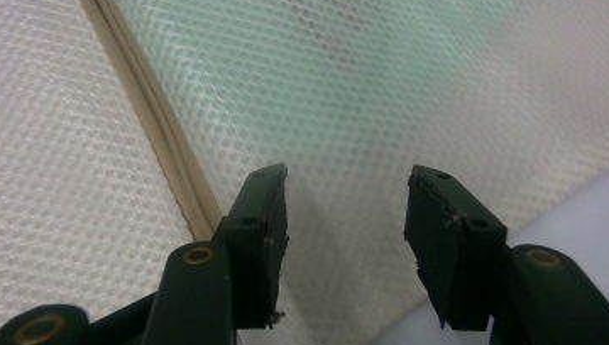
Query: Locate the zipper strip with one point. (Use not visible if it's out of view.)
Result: [156, 119]
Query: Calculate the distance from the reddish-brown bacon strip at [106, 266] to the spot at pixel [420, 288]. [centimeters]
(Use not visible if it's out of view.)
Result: not visible
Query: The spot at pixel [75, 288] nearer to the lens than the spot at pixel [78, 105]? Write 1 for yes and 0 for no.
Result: 1
